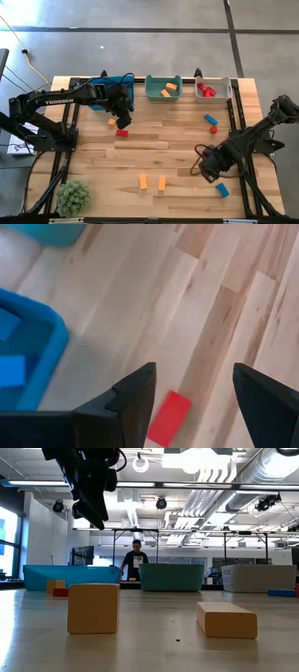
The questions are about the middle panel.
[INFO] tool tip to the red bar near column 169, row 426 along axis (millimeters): 90
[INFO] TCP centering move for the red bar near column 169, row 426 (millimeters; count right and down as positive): -23, 123
